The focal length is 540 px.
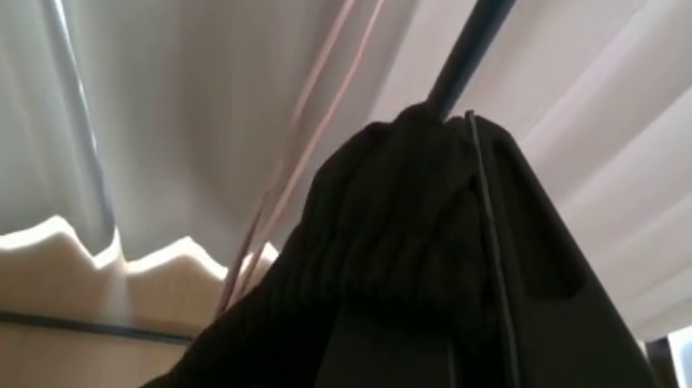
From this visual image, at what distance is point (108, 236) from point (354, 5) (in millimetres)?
828

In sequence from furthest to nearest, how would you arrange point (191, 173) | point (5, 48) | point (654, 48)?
point (191, 173) > point (5, 48) > point (654, 48)

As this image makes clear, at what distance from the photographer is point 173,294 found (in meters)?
1.236

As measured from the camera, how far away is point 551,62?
662 millimetres

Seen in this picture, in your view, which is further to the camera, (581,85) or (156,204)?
(156,204)

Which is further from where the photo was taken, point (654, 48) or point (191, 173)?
point (191, 173)

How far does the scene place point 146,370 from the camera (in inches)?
45.43

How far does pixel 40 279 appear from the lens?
1.186 meters

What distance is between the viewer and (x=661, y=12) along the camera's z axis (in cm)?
56.1

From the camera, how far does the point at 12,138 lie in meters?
0.928

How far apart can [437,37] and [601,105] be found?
10.45 inches

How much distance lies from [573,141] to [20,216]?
107.4 cm

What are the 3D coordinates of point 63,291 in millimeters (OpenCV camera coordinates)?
(-573, 197, 1185)

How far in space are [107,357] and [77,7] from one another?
0.737m

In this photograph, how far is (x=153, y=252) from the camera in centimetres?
125.4

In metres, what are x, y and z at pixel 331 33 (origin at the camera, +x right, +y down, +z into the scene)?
(-0.018, -0.206, 0.684)

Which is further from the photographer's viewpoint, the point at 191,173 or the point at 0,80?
the point at 191,173

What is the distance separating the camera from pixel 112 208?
112.3 centimetres

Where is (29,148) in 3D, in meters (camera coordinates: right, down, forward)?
(-0.523, -0.078, 0.951)

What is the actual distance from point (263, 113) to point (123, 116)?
217 millimetres

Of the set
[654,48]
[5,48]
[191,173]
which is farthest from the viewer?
[191,173]

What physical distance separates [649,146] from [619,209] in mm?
185

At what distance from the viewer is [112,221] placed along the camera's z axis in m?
1.172
